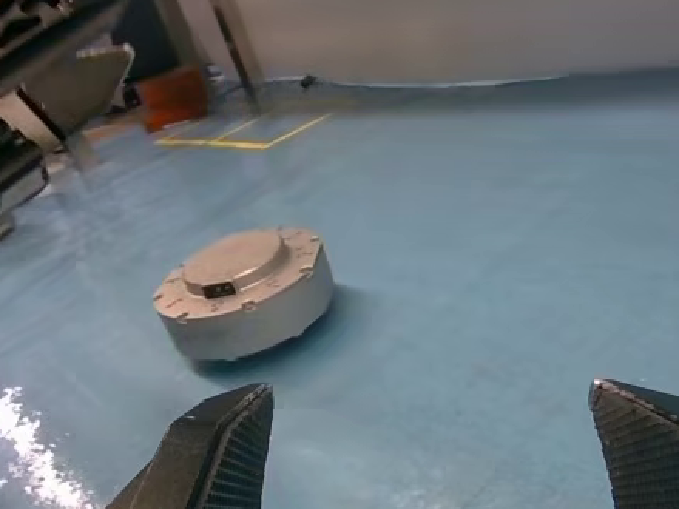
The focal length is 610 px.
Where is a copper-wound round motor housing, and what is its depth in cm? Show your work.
Pixel: (246, 295)
Opposite edges: (163, 320), (330, 265)
Span in pixels = √((330 - 163)² + (320 - 265)²) = 176 px
Actual span ≈ 9.0 cm
Depth = focal length × actual span / span in pixels = 610 × 9.0 / 176 = 31.2 cm
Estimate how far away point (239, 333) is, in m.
0.297
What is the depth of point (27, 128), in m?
0.206
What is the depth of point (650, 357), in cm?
23.8
